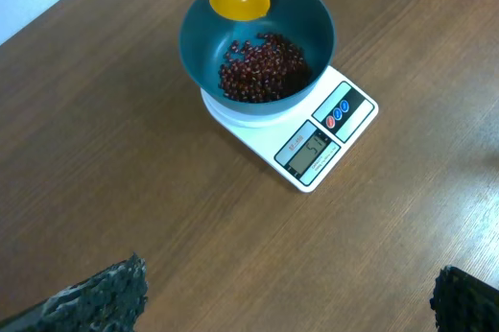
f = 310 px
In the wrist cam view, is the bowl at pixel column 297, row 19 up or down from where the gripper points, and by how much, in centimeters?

up by 7.1 cm

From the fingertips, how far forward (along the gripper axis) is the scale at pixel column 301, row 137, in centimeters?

about 29.9 cm

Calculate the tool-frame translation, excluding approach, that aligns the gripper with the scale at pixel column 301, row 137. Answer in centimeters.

right by 0.8 cm; down by 6.3 cm

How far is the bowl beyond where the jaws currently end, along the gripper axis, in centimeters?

about 35.8 cm

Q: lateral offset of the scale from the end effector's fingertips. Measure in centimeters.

right by 0.8 cm

